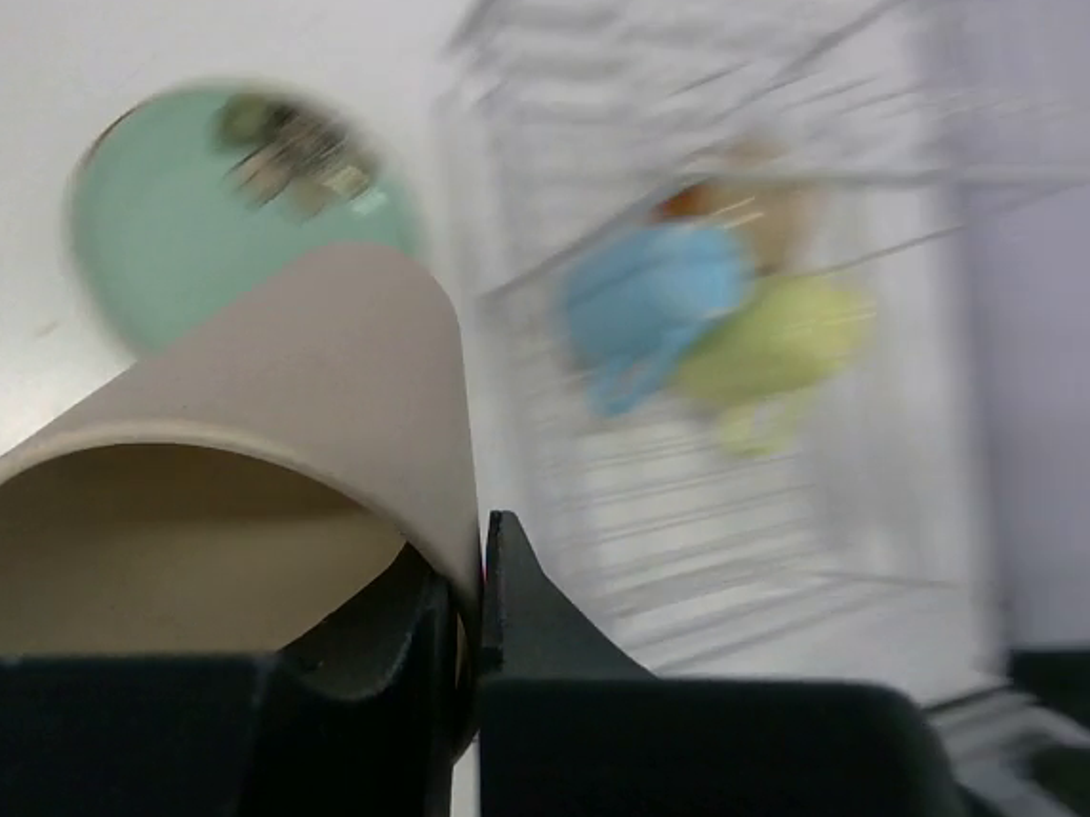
[request] When handing tools across in bottom-to-top image order, which of the tan cup seen at x=233, y=486 or the blue cup seen at x=645, y=296 passes over last? Answer in JSON.
[reply] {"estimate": "the blue cup"}
[request] If the aim is to nudge the blue cup seen at x=645, y=296 so it ends up nearer the tan cup seen at x=233, y=486, should the gripper contact the blue cup seen at x=645, y=296 on its left or right side from the camera's perspective? Answer in JSON.
[reply] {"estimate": "right"}
[request] As the camera sees it, on which side, left or right, is the tan cup seen at x=233, y=486 free to be touched without a sideways swipe also catching the blue cup seen at x=645, y=296? Answer in JSON.
[reply] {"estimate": "left"}
